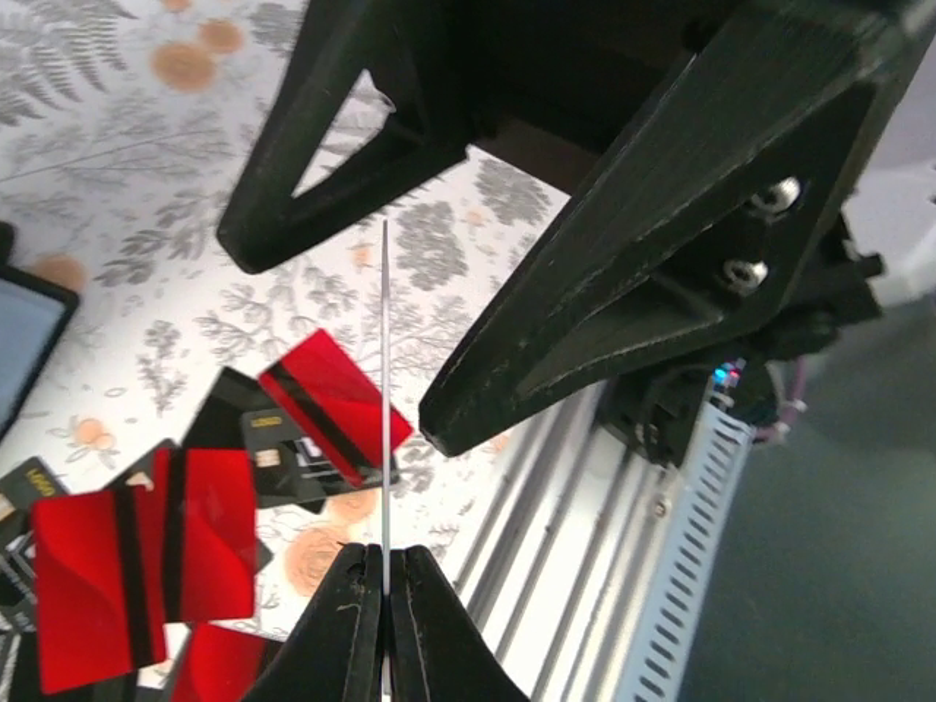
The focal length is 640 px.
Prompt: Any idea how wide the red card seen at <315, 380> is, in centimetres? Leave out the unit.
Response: 5.0

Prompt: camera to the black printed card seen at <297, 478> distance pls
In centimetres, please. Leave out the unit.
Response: 35.1

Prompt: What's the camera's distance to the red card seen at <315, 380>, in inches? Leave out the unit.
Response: 14.7

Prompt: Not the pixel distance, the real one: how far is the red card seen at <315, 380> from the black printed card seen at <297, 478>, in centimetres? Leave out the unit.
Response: 5.8

